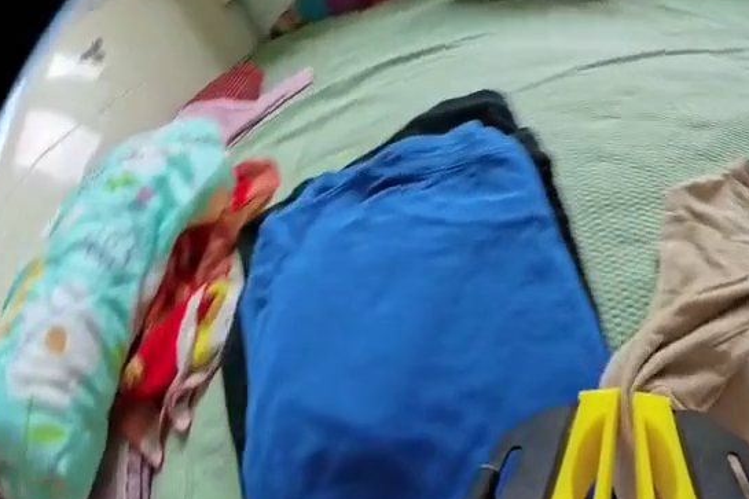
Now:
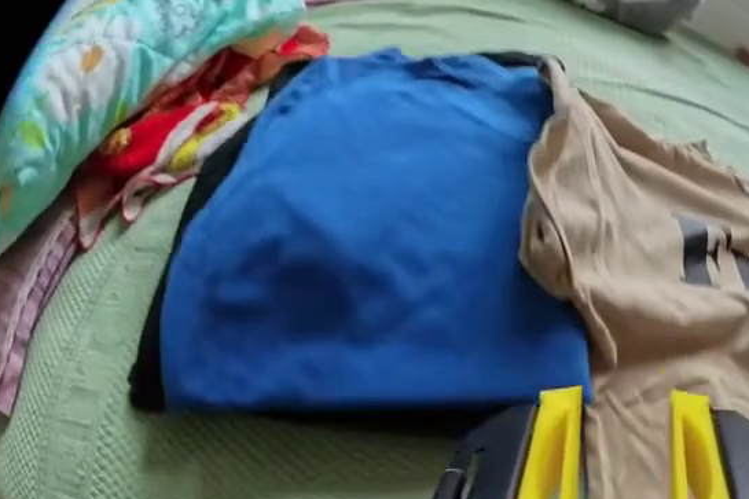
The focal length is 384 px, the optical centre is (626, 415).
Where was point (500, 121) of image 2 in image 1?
[462, 206]
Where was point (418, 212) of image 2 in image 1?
[427, 360]
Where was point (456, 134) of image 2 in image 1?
[426, 248]
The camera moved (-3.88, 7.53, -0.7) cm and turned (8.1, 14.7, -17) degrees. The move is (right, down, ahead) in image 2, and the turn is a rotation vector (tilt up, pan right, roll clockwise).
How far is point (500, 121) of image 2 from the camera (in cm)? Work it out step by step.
Same point in image 1: (462, 206)
Lens distortion: too large to triangulate
Depth ~ 25.1 cm
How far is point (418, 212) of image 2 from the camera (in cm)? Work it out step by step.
Same point in image 1: (427, 360)
Lens distortion: too large to triangulate
Depth ~ 19.7 cm
